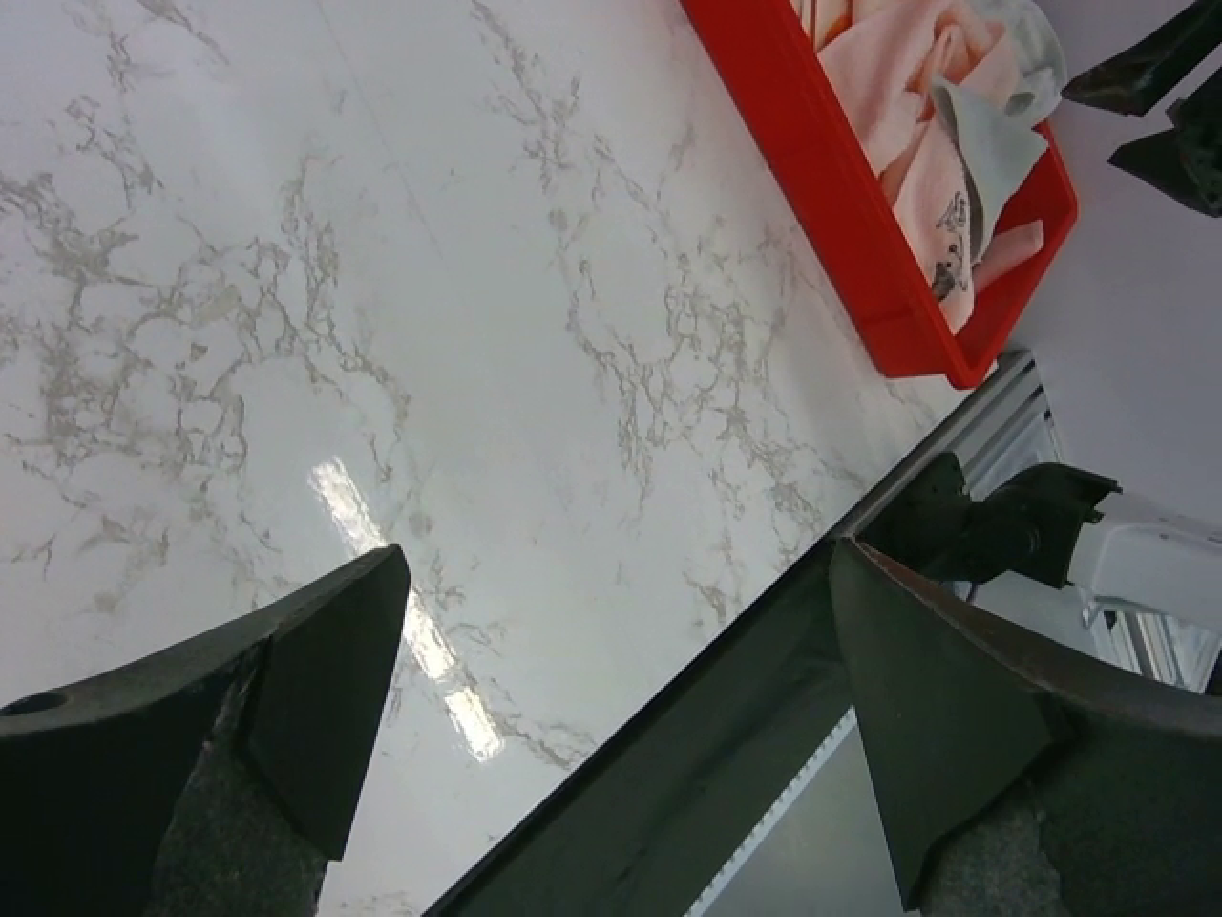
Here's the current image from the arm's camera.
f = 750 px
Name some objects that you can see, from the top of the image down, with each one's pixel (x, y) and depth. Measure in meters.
- red plastic bin: [764, 58], 0.489 m
- pink cloth: [883, 71], 0.510 m
- grey cloth: [999, 153], 0.540 m

